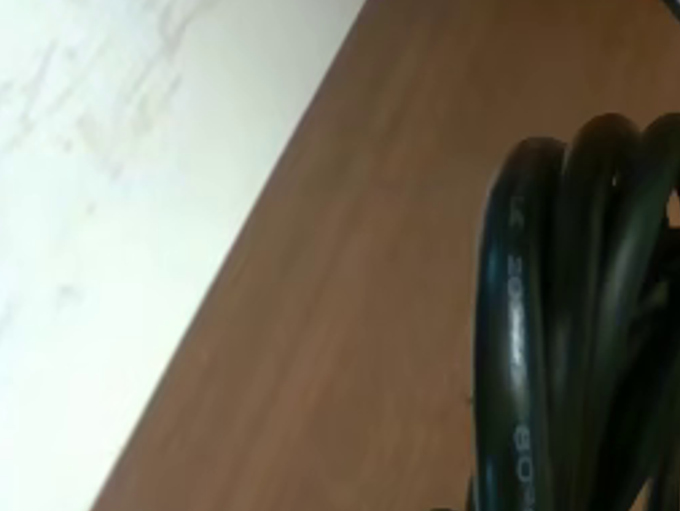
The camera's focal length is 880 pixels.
[request] Need depth of the spot at (189, 30) from the camera. Reply in plain English.
[reply] 68.2 cm.
[request] The spot at (611, 149) and the spot at (557, 125): which is further from the camera? Reply in plain English.
[reply] The spot at (557, 125), I'd say.
[request] How far away does the spot at (560, 248) sit from the point where this was shot? Reply in plain English.
[reply] Depth: 9.0 cm.
[request] What depth does the camera see the spot at (154, 9) at? Reply in plain English.
[reply] I'd estimate 66.1 cm.
[request] how far away is the spot at (44, 278) from the camera in this shot
Reply in plain English.
[reply] Around 61.5 cm.
[request] How far away does the spot at (487, 458) sit from the point where this was shot? Reply in plain English.
[reply] It's about 8.2 cm away.
